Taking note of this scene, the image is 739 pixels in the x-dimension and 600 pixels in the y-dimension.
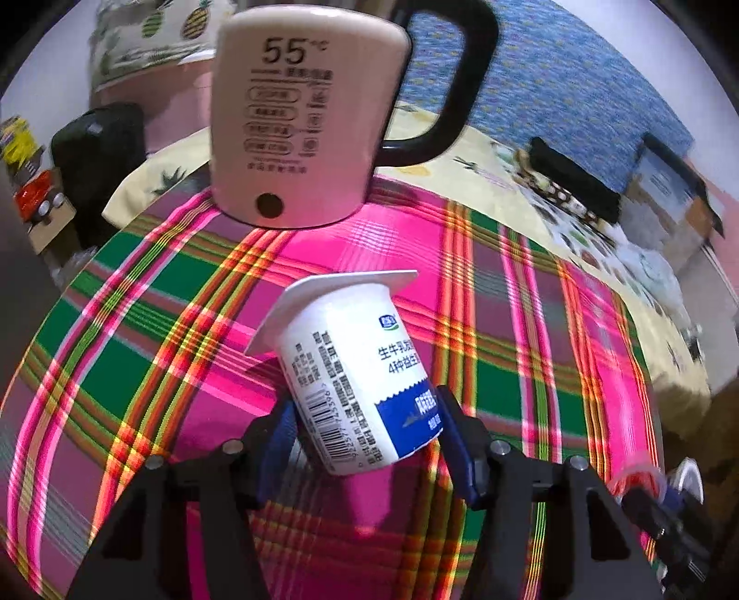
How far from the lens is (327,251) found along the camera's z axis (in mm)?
184

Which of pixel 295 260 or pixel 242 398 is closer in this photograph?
pixel 242 398

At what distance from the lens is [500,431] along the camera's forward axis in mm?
137

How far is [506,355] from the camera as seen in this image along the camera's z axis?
170 mm

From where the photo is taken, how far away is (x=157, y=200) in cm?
17.7

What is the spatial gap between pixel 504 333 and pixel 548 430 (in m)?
0.074

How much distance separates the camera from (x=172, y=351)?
0.384 ft

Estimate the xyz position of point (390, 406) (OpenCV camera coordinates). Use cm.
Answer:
(0.7, 2.6, 8.0)

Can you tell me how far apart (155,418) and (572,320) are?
31.2 centimetres

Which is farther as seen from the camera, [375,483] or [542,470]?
[375,483]

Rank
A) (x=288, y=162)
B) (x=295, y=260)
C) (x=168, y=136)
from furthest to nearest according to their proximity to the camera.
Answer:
(x=168, y=136) > (x=295, y=260) > (x=288, y=162)

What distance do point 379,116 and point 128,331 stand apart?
0.668 ft

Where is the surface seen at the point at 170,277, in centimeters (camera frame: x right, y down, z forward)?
(-11.6, -2.5, 14.0)

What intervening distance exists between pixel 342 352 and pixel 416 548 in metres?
0.095

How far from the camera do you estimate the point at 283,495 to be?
0.096 m

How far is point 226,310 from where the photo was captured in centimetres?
13.9

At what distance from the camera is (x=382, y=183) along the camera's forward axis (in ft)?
0.851

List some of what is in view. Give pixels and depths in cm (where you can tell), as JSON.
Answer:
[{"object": "pink-beige electric kettle", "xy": [300, 115], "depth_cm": 12.3}, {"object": "clear cup", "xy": [642, 480]}, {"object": "plaid cloth", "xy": [138, 295], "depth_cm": 12.6}, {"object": "white yogurt cup", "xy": [350, 364], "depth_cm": 8.3}]
